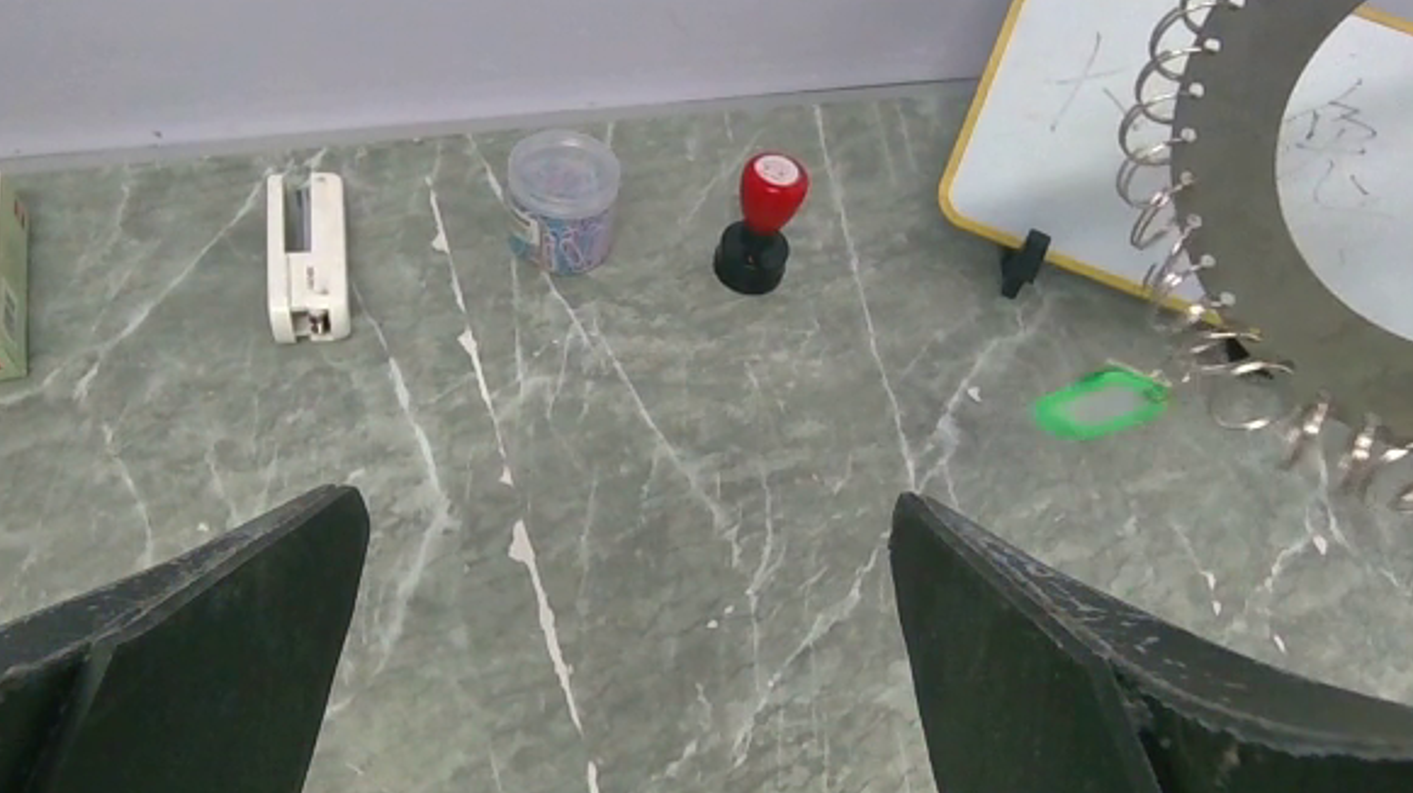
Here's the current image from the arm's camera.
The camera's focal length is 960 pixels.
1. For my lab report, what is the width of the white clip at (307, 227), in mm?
37 mm.
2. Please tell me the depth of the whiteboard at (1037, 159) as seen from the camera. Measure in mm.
568 mm.
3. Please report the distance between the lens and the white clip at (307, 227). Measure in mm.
492 mm.
